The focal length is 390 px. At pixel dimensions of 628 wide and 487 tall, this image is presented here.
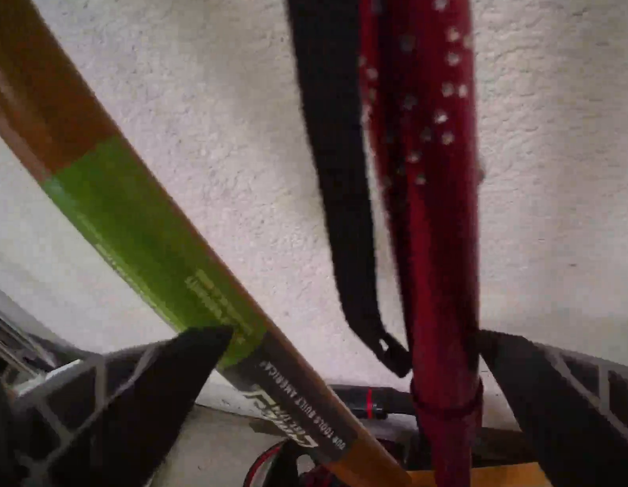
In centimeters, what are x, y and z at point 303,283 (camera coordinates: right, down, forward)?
(-0.7, 2.7, 26.3)

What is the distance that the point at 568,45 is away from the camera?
0.355 feet

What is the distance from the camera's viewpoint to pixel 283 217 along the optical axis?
0.707ft

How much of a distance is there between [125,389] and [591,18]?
0.525ft

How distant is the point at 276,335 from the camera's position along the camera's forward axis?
156mm

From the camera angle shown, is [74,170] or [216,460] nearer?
[74,170]

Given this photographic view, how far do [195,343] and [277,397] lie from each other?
7.4 cm

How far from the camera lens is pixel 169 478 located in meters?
0.670

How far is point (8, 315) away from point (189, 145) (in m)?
0.636

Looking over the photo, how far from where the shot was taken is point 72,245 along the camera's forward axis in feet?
1.105

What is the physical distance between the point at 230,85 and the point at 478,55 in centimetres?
10.0

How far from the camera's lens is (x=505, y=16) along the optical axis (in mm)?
109

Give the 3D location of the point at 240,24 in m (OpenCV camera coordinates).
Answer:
(-0.028, -0.082, 0.139)

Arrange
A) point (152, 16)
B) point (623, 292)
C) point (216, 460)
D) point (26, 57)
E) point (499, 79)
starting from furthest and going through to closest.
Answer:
point (216, 460) → point (623, 292) → point (152, 16) → point (499, 79) → point (26, 57)

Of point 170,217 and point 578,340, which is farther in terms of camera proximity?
point 578,340

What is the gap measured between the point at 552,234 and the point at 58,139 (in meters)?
0.197

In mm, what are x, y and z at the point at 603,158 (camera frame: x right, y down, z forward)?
(113, -33, 132)

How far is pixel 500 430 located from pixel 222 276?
40.6cm

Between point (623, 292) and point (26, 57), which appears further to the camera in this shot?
point (623, 292)

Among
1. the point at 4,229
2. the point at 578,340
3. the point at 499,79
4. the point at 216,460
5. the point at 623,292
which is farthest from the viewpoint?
the point at 216,460

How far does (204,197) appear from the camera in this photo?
22.3 cm

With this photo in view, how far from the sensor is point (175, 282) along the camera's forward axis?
12.9 centimetres

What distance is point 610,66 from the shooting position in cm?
10.8
